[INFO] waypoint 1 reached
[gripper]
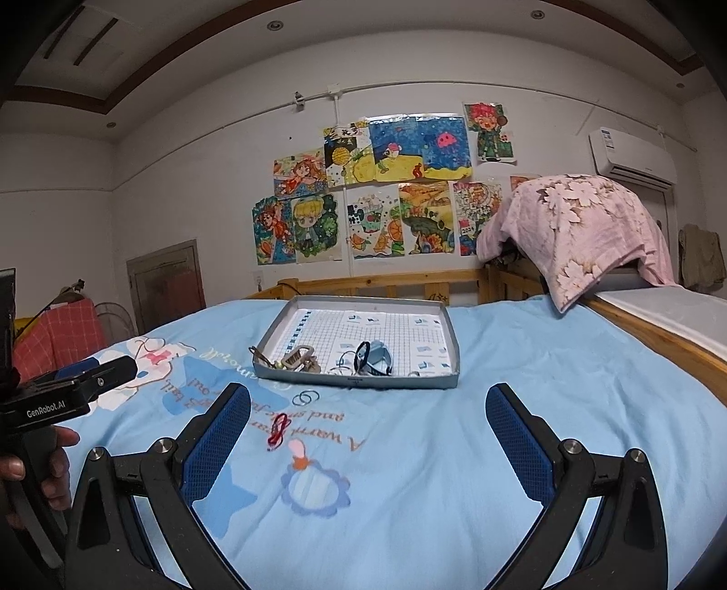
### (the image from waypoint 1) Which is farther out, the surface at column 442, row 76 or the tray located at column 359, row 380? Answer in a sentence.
That would be the surface at column 442, row 76.

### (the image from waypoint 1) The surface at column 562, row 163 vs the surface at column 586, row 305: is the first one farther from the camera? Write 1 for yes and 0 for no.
1

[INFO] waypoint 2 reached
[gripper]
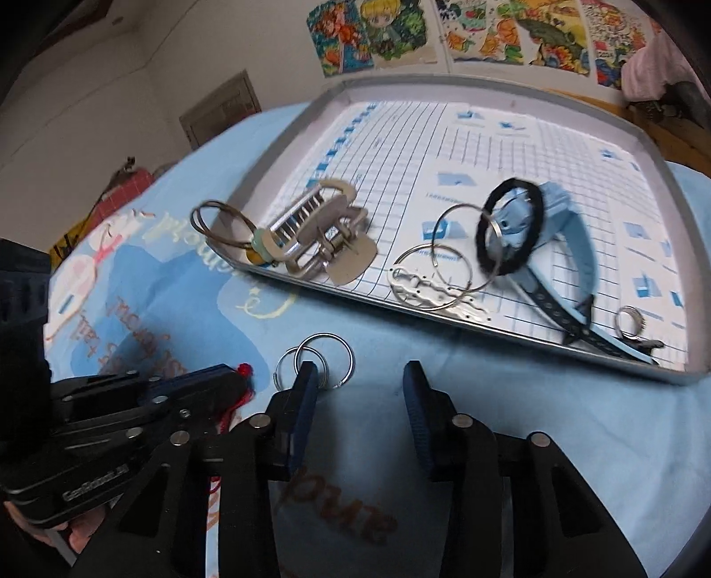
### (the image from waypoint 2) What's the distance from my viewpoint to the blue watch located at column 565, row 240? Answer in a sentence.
I'd estimate 0.125 m.

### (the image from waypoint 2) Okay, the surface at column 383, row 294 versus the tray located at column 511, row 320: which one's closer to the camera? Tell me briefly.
Should be the tray located at column 511, row 320.

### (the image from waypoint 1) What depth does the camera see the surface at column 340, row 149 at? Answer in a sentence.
I'd say 1.307 m.

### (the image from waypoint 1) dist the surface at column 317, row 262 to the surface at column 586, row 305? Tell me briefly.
approx 1.257 m

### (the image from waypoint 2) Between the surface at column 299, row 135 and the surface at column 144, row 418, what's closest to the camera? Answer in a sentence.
That's the surface at column 144, row 418.

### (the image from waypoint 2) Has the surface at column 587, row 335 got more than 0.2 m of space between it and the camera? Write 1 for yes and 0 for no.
0

